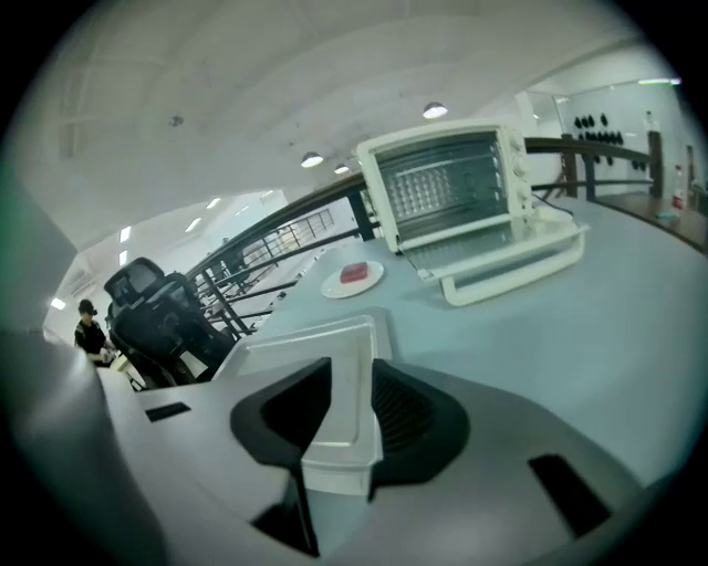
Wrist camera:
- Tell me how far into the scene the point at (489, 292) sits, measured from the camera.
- Approximately 0.18 meters.
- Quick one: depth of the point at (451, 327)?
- Maybe 0.18 meters.
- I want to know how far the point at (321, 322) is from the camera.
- That's 0.27 meters.
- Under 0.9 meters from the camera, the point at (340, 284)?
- yep
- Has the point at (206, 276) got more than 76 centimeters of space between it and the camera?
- yep
